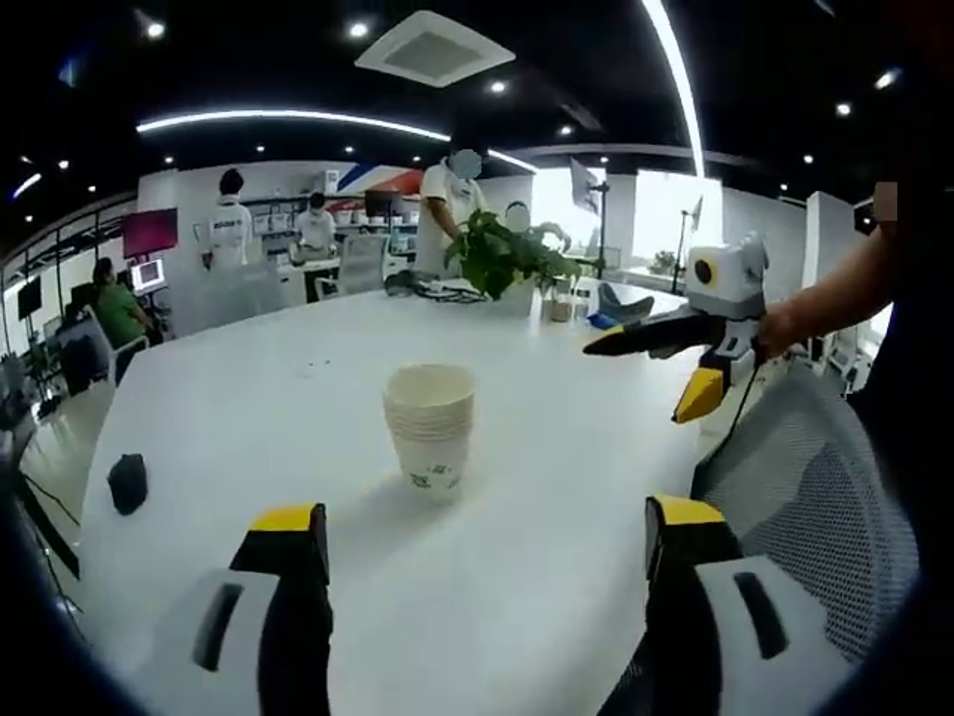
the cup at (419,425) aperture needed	6.1 cm
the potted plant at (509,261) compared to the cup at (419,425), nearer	the cup
